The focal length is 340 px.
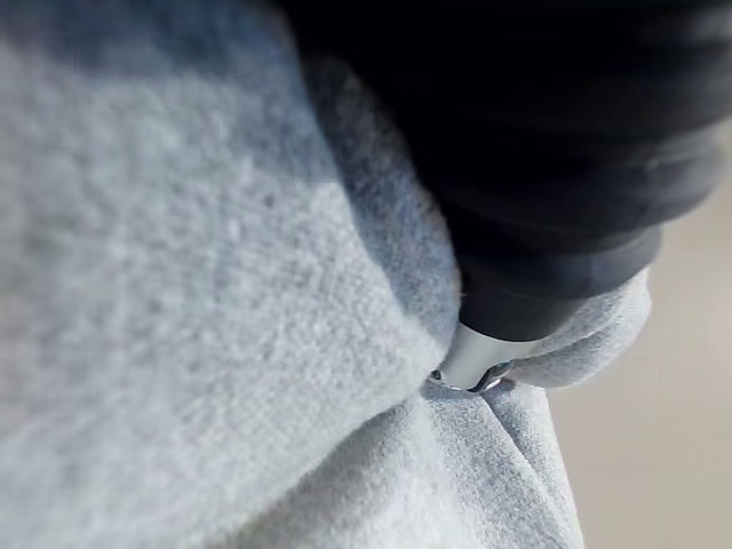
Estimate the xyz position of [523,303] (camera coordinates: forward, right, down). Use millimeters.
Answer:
(67, 29, 4)

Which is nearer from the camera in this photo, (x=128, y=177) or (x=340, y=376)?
(x=128, y=177)

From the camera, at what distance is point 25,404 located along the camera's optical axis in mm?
36

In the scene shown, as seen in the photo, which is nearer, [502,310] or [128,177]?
[128,177]

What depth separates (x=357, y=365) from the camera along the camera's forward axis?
0.062 metres

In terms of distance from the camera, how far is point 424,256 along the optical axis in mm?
63

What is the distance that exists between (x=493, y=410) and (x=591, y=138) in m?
0.088

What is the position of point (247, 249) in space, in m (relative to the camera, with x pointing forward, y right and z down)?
(0.046, -0.017, -0.005)

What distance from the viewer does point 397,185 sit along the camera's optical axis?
5.8 centimetres

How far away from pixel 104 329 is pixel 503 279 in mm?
59

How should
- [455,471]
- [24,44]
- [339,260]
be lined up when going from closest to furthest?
[24,44] < [339,260] < [455,471]

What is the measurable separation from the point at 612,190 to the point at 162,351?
2.51 inches

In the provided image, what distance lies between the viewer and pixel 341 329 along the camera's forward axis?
58 millimetres

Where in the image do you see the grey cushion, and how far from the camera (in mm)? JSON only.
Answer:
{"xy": [173, 287], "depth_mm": 43}

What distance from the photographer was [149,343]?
4.3cm

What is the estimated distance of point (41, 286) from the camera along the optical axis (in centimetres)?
3.7

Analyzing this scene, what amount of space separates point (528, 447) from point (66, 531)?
108 millimetres

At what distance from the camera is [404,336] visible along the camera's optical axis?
6.7 cm
